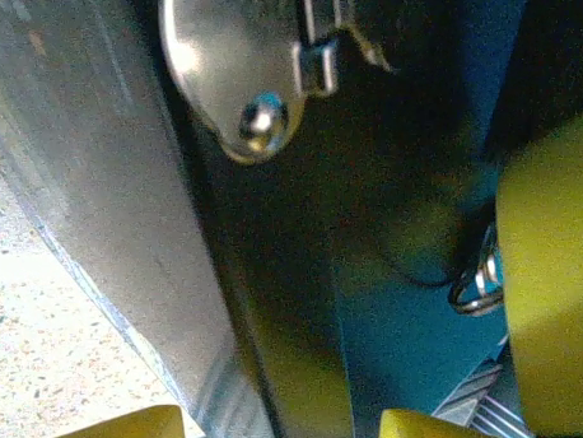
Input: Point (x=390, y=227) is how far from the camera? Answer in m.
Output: About 0.076 m.
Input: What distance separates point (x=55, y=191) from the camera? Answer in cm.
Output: About 11.4 cm.
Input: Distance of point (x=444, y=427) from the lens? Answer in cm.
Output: About 7.9 cm.
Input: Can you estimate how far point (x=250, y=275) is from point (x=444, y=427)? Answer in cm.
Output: About 4.4 cm.
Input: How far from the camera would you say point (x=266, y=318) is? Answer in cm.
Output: About 6.6 cm.
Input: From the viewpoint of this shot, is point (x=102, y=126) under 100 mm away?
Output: Yes.
